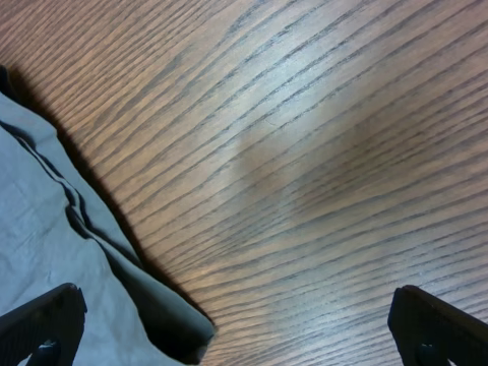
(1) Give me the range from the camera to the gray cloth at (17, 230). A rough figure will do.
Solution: about 26 cm
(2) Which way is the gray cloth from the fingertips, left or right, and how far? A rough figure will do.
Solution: left by 17 cm
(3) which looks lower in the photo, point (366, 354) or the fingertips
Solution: point (366, 354)
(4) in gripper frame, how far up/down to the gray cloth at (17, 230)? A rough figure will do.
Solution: down by 7 cm
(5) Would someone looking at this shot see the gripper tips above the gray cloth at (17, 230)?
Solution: no
